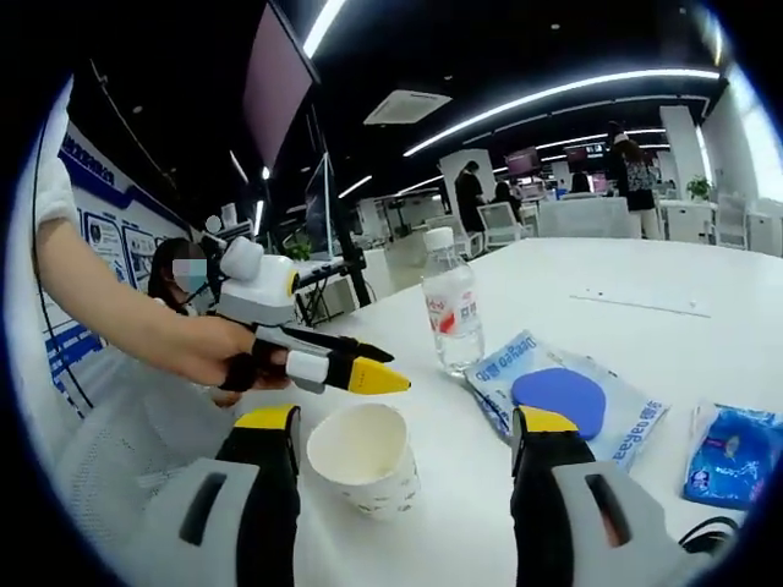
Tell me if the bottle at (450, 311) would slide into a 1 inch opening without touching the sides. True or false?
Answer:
False.
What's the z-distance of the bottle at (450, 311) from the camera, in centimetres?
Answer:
The depth is 27.3 centimetres.
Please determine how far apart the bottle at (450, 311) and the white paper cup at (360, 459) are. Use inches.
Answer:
Roughly 6.9 inches in a straight line.
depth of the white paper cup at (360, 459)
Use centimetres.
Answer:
Estimated at 16.1 centimetres.
